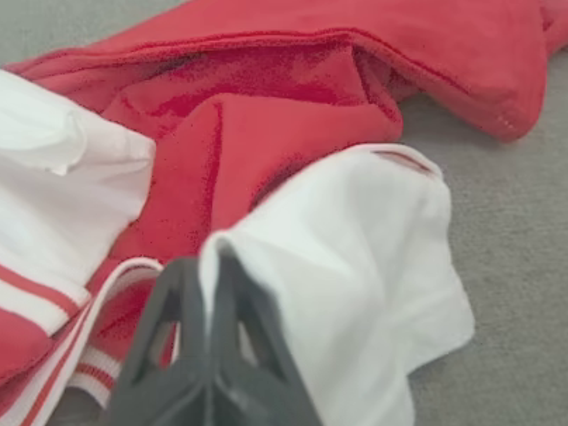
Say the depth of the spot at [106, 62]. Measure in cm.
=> Maybe 23.8 cm.
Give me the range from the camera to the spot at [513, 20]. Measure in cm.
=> Depth: 29.2 cm.
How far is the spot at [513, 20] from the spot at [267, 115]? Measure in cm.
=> I'd say 13.3 cm.
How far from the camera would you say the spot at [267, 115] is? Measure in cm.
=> Its depth is about 21.2 cm.
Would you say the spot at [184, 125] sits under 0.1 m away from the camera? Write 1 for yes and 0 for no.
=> 0
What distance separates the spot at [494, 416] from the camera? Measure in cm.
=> Depth: 19.9 cm.
